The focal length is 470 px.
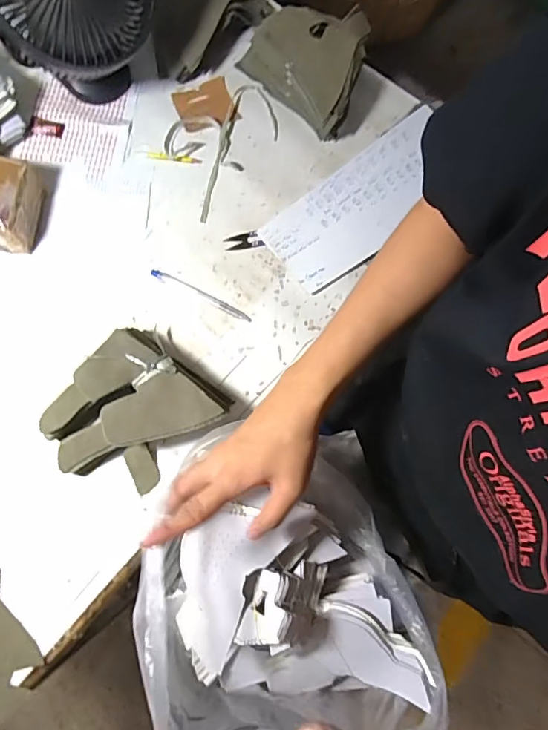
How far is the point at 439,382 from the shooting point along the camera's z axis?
354 millimetres

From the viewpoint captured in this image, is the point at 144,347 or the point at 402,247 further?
the point at 144,347

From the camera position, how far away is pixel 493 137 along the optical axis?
30.1 cm

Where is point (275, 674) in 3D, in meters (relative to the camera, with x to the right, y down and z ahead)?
(0.001, 0.328, 0.497)

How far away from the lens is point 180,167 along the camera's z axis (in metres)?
0.667

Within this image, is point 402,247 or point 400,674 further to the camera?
point 400,674

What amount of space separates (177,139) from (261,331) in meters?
0.312

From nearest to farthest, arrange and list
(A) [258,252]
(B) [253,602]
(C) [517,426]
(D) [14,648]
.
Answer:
1. (C) [517,426]
2. (B) [253,602]
3. (D) [14,648]
4. (A) [258,252]

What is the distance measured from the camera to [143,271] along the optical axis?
0.623 meters

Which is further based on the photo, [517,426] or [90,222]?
[90,222]

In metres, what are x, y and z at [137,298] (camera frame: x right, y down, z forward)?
(-0.180, -0.087, 0.614)

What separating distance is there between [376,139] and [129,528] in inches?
24.34

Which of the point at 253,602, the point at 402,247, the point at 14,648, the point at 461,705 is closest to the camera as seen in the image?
the point at 402,247

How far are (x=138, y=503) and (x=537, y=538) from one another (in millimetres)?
415

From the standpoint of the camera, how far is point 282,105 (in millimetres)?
696

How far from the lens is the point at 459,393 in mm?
333

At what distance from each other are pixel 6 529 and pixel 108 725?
1045mm

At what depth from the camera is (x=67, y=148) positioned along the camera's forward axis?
673 mm

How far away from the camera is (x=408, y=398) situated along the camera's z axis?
40.5cm

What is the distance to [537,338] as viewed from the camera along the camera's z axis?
25.2cm

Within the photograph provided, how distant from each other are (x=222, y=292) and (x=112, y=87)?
0.360 meters

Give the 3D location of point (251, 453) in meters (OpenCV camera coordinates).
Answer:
(-0.019, 0.074, 0.394)

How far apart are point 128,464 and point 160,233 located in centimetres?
31.1
